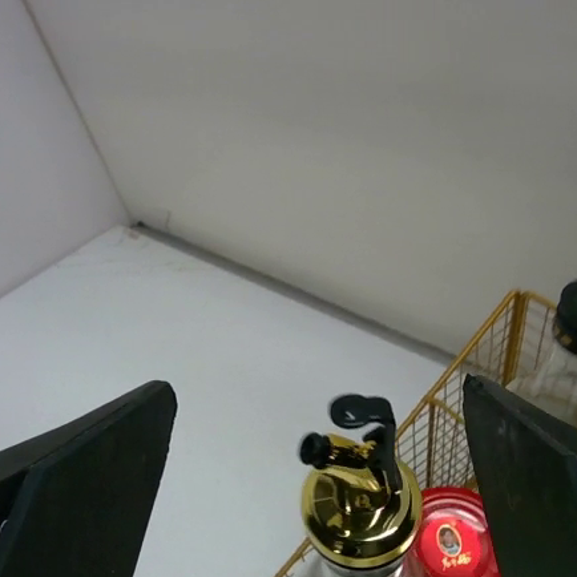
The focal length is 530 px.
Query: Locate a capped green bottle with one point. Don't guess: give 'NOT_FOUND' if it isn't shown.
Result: NOT_FOUND
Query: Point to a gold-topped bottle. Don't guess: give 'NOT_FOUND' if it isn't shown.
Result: (360,497)
